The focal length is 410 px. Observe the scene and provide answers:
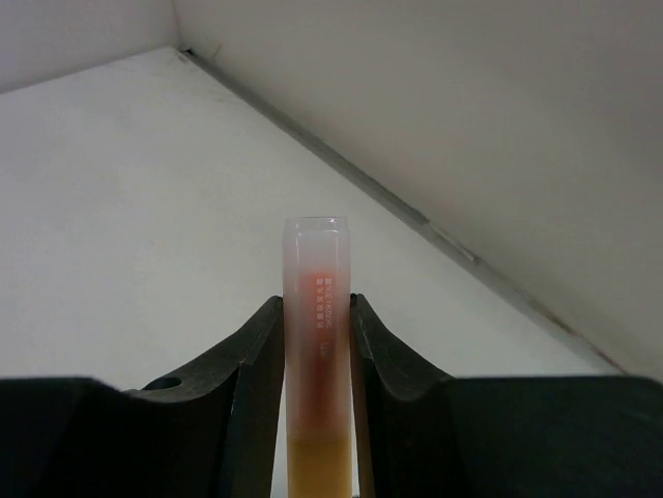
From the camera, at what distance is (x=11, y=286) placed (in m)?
0.436

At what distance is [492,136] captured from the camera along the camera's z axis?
447 millimetres

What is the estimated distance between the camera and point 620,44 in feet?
1.074

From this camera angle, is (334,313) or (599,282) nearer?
(334,313)

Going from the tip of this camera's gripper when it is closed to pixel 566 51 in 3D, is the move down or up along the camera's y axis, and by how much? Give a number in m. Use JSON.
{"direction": "up", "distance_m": 0.195}

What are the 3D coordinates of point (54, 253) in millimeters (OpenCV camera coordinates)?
(-323, 2, 468)

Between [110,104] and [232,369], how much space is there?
70.8cm

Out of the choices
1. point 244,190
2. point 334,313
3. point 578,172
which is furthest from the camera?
point 244,190

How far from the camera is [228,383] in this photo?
0.073 meters

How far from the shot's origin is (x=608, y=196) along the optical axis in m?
0.394

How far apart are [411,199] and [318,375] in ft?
1.551

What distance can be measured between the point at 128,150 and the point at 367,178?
34.9cm

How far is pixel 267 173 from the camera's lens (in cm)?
59.3

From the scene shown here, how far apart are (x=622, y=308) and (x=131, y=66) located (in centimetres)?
82.8

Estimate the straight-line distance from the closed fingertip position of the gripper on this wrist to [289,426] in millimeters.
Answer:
44

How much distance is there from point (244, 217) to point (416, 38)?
295 millimetres

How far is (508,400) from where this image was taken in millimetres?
32

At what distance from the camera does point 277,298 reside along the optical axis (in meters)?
0.140

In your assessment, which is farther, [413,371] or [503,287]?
[503,287]

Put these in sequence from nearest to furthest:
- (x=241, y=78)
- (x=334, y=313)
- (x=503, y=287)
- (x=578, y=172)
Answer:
(x=334, y=313) < (x=578, y=172) < (x=503, y=287) < (x=241, y=78)

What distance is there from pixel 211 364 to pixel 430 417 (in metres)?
0.058

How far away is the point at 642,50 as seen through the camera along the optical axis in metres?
0.319

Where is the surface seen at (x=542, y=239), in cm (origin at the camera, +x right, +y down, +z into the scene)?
(24.1, -1.5, 47.0)

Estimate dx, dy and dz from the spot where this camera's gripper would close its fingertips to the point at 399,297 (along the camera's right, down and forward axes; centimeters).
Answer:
(8.4, 3.5, 34.1)

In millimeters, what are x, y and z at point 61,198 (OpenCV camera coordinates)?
(-348, -68, 519)

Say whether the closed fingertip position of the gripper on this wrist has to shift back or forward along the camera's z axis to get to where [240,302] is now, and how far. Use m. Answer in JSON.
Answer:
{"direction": "forward", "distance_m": 0.311}
